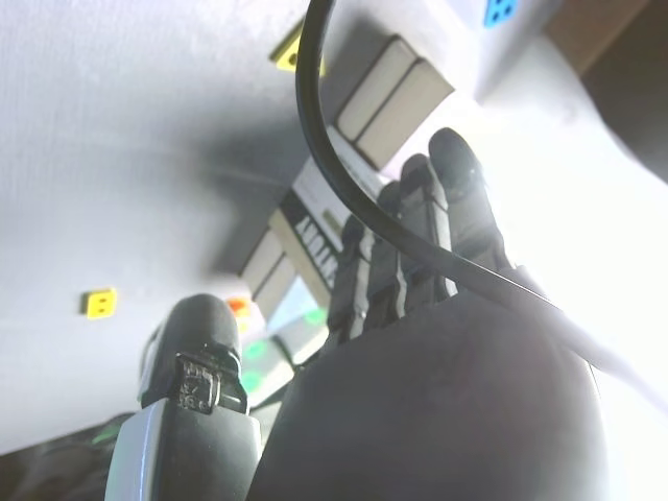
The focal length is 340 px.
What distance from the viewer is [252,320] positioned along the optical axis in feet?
1.879

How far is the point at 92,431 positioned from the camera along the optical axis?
582 mm

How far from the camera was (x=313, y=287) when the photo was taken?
14.02 inches

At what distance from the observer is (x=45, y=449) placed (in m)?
0.535

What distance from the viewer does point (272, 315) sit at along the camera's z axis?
1.380ft

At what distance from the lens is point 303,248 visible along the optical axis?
14.63 inches

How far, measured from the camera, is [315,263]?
1.169 ft

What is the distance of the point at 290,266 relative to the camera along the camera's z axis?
0.394m

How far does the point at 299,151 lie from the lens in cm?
37.0
